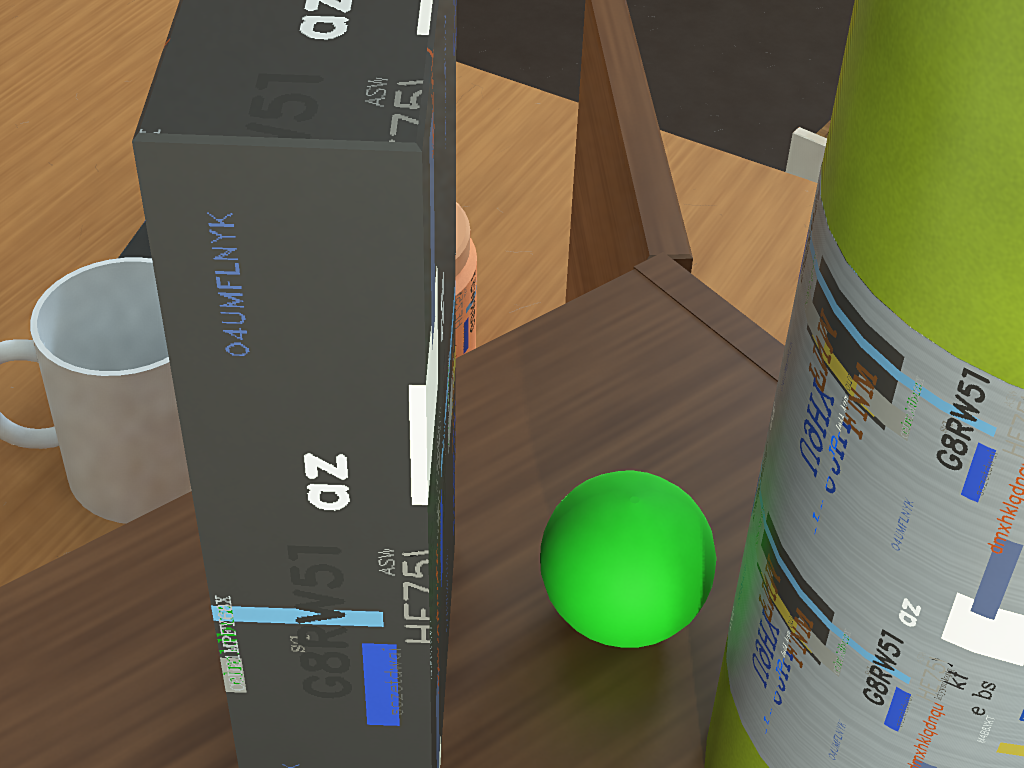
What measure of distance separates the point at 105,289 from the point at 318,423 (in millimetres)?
564

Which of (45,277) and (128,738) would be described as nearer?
(128,738)

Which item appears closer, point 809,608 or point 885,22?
point 885,22

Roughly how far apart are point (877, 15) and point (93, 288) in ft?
2.01

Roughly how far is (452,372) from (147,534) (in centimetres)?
10.3

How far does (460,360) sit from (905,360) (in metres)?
0.23

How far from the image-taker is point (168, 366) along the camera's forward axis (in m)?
0.71

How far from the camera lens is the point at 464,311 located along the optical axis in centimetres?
78.8

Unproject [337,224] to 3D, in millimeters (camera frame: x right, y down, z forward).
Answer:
(-23, -21, 206)

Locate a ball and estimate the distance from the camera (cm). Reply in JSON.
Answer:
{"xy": [628, 559], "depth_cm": 33.8}

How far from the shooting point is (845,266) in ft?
0.73

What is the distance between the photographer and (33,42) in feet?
3.55

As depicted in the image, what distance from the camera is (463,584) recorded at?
377mm

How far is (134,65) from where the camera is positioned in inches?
41.89

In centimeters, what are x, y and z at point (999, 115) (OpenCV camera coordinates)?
(5.8, -3.2, 18.6)

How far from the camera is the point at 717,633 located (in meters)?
0.37

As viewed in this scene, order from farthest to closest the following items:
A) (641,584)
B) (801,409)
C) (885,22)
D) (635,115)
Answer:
(635,115) → (641,584) → (801,409) → (885,22)

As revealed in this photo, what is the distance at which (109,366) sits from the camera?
31.50 inches
